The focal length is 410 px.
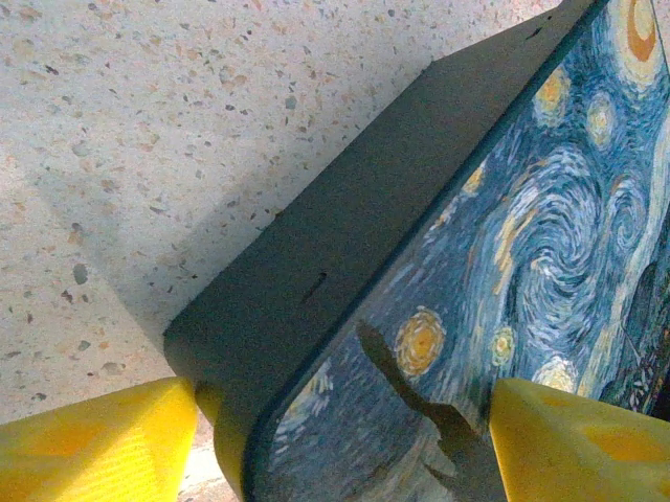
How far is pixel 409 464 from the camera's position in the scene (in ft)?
0.256

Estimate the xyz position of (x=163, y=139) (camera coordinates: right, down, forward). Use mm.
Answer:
(-51, -33, 120)

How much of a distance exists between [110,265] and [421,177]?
8.8 cm

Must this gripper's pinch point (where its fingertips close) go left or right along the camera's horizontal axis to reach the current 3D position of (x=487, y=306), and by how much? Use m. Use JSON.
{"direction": "right", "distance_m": 0.031}

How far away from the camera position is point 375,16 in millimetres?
159

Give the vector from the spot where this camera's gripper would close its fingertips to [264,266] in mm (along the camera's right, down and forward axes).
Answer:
(-21, -30, 19)

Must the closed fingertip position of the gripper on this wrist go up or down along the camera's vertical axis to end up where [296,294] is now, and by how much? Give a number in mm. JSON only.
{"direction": "up", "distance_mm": 25}

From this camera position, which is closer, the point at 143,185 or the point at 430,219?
the point at 430,219

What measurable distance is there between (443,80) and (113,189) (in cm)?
11.4

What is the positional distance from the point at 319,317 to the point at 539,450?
0.149 feet

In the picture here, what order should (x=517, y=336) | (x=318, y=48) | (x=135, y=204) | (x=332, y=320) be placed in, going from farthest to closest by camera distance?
(x=318, y=48)
(x=135, y=204)
(x=517, y=336)
(x=332, y=320)

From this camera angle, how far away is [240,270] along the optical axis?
0.122 metres

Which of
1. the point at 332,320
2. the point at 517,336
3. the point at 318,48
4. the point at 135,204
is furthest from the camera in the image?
the point at 318,48

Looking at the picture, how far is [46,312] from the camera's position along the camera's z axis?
0.106m

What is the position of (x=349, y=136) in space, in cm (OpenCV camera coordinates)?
(0.5, -4.3, 15.5)

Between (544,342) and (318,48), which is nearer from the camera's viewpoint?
(544,342)

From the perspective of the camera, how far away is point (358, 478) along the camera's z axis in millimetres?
71

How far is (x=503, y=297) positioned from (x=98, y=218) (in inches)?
4.20

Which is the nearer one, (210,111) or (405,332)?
(405,332)

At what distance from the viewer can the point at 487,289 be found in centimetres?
8.7

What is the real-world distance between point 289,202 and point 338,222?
44 millimetres

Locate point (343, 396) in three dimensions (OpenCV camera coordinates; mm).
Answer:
(2, 25, 68)

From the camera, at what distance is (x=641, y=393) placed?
0.135m

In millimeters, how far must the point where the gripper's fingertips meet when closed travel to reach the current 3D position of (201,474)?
70

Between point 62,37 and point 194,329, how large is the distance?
8.4 centimetres

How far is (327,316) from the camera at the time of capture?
0.072 meters

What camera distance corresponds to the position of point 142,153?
117 mm
